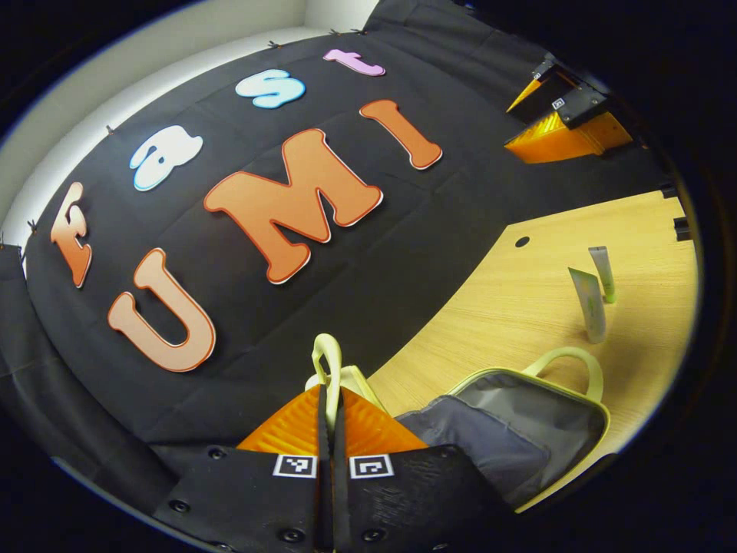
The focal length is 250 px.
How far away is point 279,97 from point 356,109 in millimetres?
256

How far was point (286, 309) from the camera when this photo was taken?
0.607 meters

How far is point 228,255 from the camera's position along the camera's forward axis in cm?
54.2

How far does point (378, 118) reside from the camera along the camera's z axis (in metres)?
0.662

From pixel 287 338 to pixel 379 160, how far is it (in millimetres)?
643

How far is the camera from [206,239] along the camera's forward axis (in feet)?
1.699

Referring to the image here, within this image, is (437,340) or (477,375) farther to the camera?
(437,340)

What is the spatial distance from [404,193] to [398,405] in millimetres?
677

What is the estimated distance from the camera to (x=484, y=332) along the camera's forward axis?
568mm

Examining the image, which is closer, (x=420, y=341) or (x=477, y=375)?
(x=477, y=375)

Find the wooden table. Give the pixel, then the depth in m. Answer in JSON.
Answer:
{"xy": [530, 307], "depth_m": 0.509}

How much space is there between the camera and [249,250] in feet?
1.841

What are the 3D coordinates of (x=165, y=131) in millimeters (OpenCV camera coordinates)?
(-604, -536, 434)

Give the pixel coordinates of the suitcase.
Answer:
(530, 430)

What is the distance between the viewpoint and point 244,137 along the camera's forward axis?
0.529 meters

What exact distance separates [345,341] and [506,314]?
0.446 metres

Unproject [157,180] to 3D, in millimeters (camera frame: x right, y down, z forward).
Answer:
(-576, -322, 449)

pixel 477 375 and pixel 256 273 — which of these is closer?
pixel 477 375

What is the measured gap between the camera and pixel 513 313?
54.0 cm
